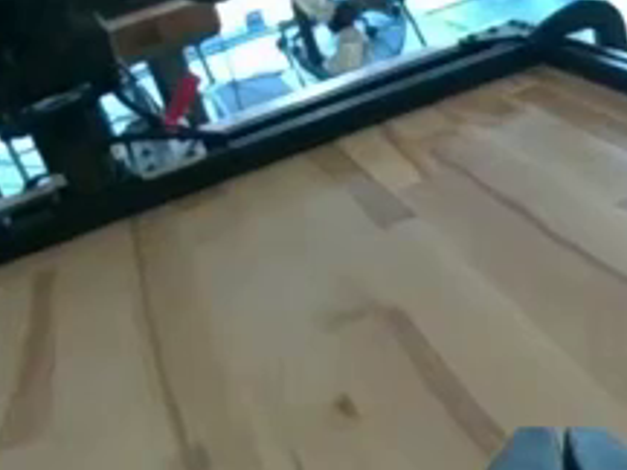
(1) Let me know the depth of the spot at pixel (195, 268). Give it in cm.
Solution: 60.3cm.
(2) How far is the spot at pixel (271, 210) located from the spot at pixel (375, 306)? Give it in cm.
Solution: 18.7cm.
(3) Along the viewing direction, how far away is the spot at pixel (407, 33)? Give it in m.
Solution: 4.094m.
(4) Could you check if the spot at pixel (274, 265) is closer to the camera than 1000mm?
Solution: Yes.
